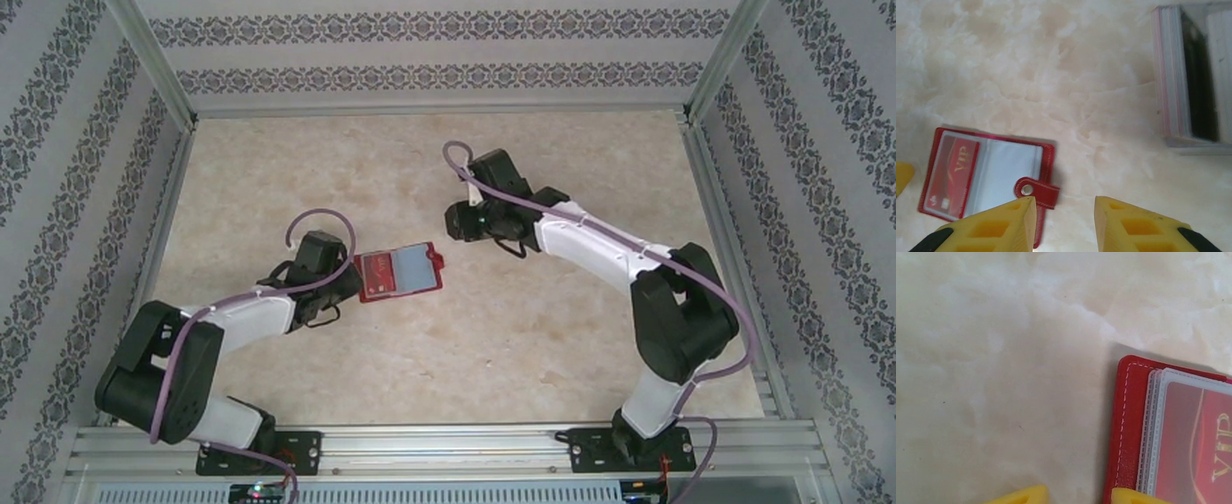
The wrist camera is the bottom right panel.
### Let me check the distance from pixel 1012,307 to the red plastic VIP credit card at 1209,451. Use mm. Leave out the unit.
98

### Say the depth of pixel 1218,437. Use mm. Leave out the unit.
121

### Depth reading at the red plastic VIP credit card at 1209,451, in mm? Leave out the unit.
118

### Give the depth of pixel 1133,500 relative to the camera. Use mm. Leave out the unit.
78

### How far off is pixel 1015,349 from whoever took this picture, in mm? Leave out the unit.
106

